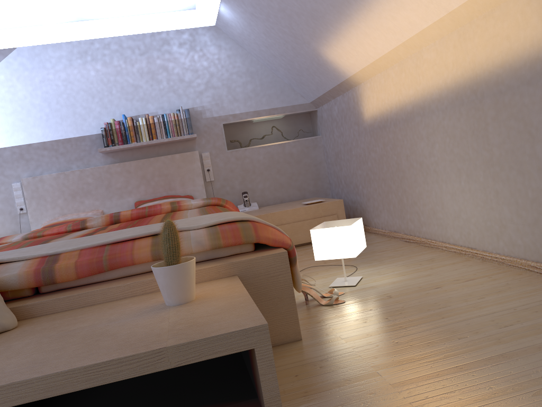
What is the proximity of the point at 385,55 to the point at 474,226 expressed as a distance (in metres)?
1.29

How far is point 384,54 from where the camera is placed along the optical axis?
3.13 metres

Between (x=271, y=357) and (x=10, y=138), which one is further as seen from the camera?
(x=10, y=138)

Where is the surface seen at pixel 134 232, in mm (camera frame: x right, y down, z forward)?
(-590, 127, 2023)

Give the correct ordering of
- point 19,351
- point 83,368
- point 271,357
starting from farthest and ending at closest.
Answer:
point 19,351
point 271,357
point 83,368

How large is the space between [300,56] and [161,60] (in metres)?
1.46

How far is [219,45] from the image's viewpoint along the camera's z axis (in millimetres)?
4735

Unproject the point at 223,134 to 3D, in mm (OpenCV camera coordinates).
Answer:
(-487, -697, 4773)

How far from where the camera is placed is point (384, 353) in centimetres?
159

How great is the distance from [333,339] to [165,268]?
2.39ft

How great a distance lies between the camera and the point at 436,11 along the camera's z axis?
2.43m

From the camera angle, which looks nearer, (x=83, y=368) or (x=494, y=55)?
(x=83, y=368)

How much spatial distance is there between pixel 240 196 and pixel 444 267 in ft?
8.68

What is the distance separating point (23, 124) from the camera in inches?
174

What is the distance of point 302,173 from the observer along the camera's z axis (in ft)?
16.2

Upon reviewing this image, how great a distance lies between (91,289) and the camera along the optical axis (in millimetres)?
1723

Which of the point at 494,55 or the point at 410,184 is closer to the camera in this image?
the point at 494,55

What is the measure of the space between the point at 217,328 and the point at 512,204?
1.73 metres

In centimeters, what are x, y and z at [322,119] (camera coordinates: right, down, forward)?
(53, -86, 484)

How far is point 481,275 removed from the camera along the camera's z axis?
2289 millimetres

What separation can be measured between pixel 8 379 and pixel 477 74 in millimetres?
2328

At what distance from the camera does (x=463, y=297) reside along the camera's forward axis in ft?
6.63

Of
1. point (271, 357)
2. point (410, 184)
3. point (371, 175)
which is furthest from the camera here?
point (371, 175)
